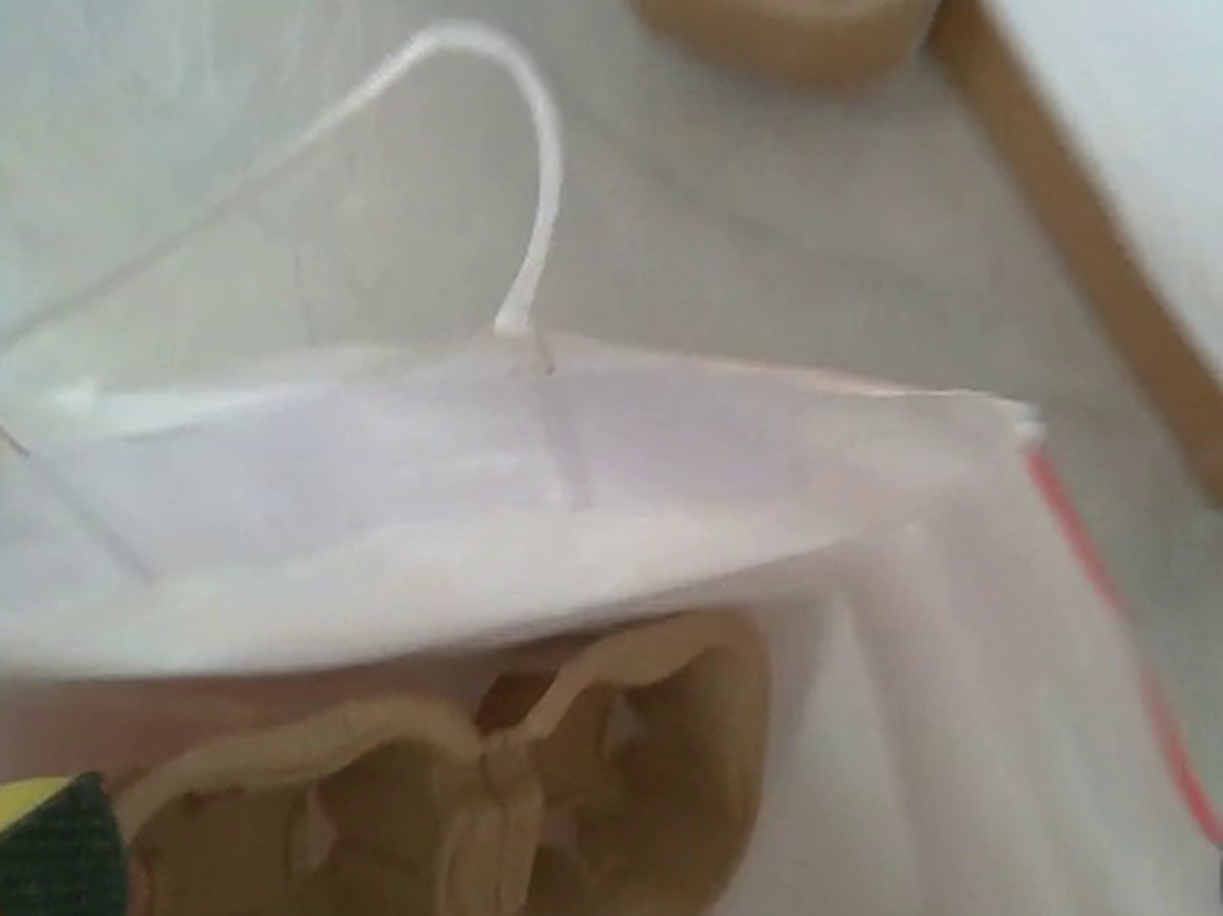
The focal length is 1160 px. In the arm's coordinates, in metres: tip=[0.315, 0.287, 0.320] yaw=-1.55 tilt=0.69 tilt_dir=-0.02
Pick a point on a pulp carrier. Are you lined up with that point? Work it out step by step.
Pulp carrier: at (434, 835)
Going straight down, the gripper lands at: (647, 712)
Error right in the picture ≈ -0.053 m
Error up in the picture ≈ -0.026 m
Picture right, in the arm's axes = (cos(yaw), sin(yaw)) = (cos(-1.55), sin(-1.55)) = (0.021, -1.000)
Picture up, in the arm's axes = (-sin(yaw), cos(yaw)) = (1.000, 0.021)
Move = error right × picture right + error up × picture up = -0.053 × (0.021, -1.000) + (-0.026) × (1.000, 0.021) = (-0.027, 0.052) m
Target = tip + move = (0.315, 0.287) + (-0.027, 0.052) = (0.288, 0.339) m
Distance to move = √((-0.027)² + 0.052²) = 0.059 m
Lined up (within 0.02 m)? 0.059 ≥ 0.02, so no
